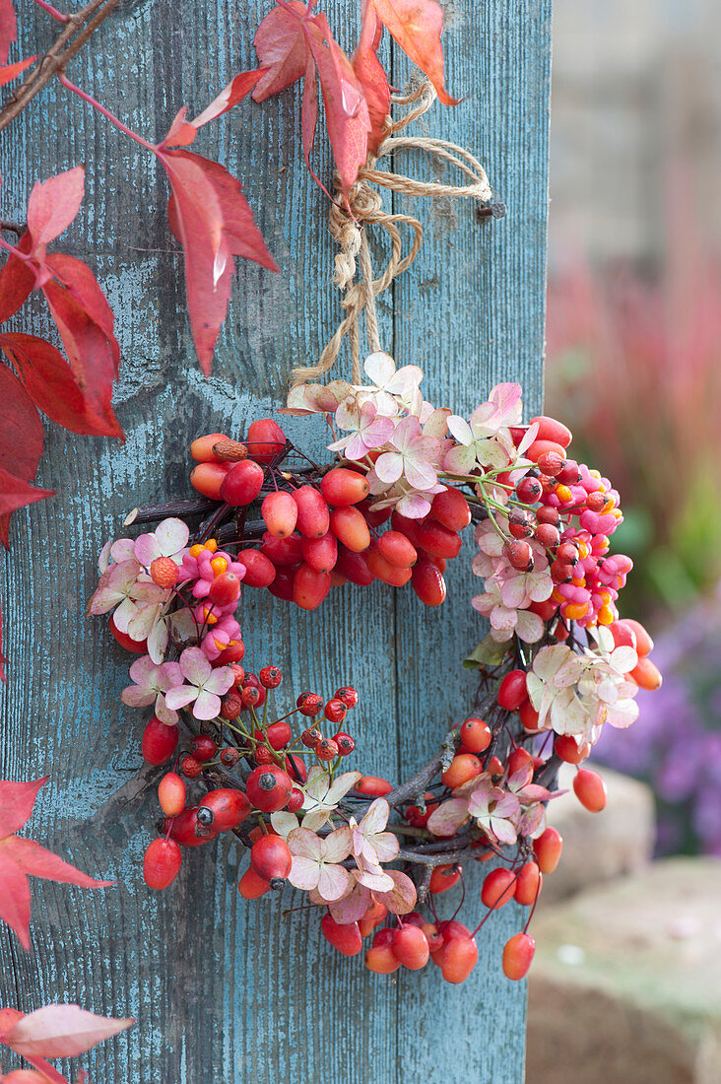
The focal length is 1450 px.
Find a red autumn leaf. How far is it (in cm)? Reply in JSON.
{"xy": [211, 239], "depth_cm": 46.5}
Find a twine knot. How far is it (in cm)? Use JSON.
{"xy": [373, 213], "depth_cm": 56.2}
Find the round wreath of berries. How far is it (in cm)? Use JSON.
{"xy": [311, 735], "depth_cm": 52.2}
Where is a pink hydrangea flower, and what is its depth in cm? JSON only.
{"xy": [200, 685], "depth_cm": 51.8}
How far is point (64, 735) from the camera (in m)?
0.56
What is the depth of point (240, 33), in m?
0.55
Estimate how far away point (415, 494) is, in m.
0.53
